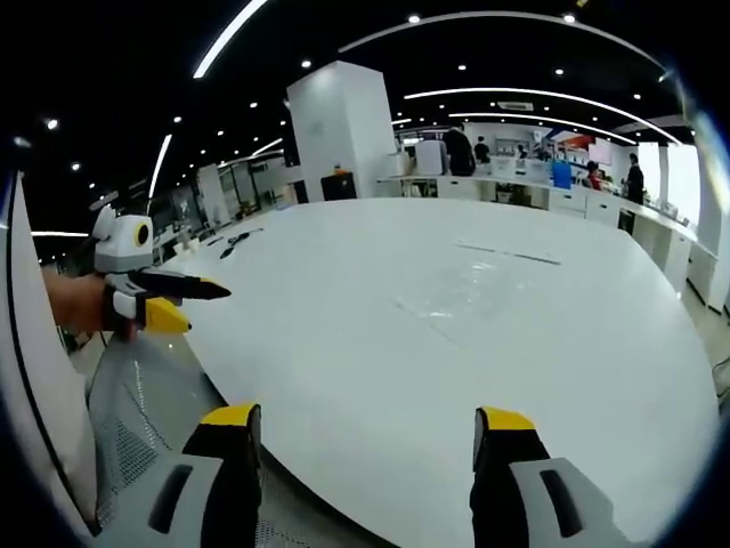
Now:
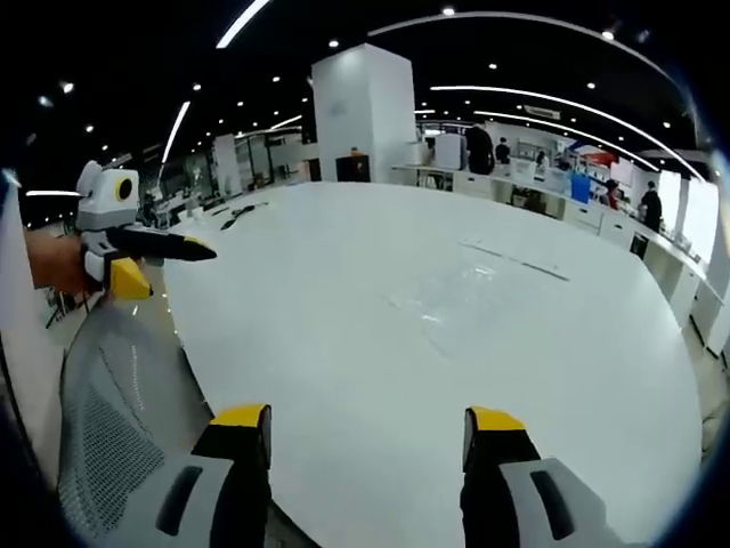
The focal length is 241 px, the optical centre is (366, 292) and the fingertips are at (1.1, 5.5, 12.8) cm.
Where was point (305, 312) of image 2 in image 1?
[319, 325]
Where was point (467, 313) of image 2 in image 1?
[470, 306]
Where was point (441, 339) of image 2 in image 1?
[449, 333]
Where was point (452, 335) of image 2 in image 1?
[458, 329]
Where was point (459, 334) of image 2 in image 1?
[465, 325]
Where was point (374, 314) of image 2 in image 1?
[384, 318]
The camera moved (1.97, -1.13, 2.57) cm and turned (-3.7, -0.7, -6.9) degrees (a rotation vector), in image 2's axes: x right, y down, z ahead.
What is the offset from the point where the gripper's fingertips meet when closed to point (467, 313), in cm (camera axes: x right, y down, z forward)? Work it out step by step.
Match in image 1: (470, 306)
Lens distortion: too large to triangulate
Depth ≈ 33.4 cm
Right of the camera ≈ 14.9 cm
Down from the camera ≈ 3.1 cm
From the fingertips = (right, down, depth) - fingertips = (14.9, 3.1, 33.4) - (1.1, 5.5, 12.8) = (13.8, -2.4, 20.6) cm
Between the fingers? no
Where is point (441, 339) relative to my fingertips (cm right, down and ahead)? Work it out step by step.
Match in image 1: (449, 333)
Lens distortion: small
With the camera's turn undone = (449, 333) rotated by (3.7, 0.7, 6.9) degrees = (447, 327)
Disparity in y = 327 - 339 = -12 px
Pixels from centre = 327 - 292 = 35 px
Depth = (focal length × move down - pixels from centre × move ahead) / disparity = (241 × (-1.13) - 35 × 2.57) / (-12) = (-272.33 - 89.95) / (-12) = -362.28 / (-12) = 30.2 cm
Right of the camera ≈ 10.0 cm
Down from the camera ≈ 6.2 cm
From the fingertips = (right, down, depth) - fingertips = (10.0, 6.2, 30.2) - (1.1, 5.5, 12.8) = (8.9, 0.7, 17.4) cm
Between the fingers? no
